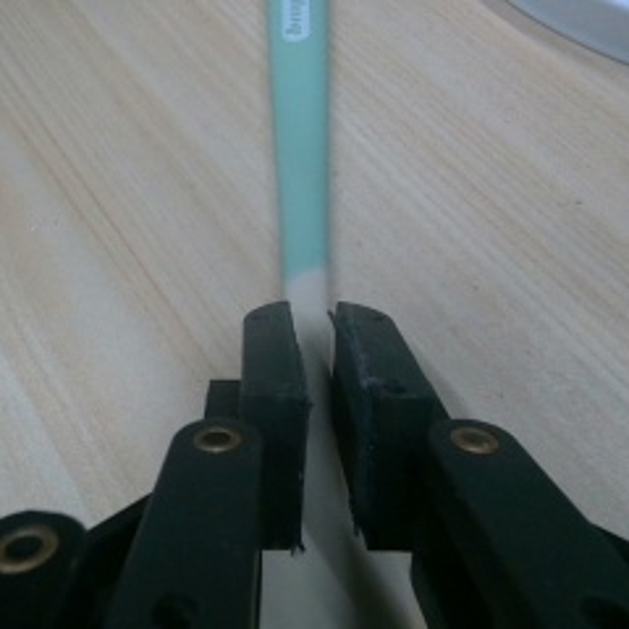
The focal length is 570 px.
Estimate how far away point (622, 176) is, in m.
0.124
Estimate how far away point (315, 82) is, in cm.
14.0
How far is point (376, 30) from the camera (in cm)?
14.7
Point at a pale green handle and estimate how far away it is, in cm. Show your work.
Pixel: (294, 150)
Edge pixels: (275, 140), (325, 138)
Apparent span = √((325 - 275)² + (140 - 138)²) = 50 px
Real span ≈ 1.2 cm
Depth = focal length · real span / apparent span = 570 · 1.2 / 50 = 13.7 cm
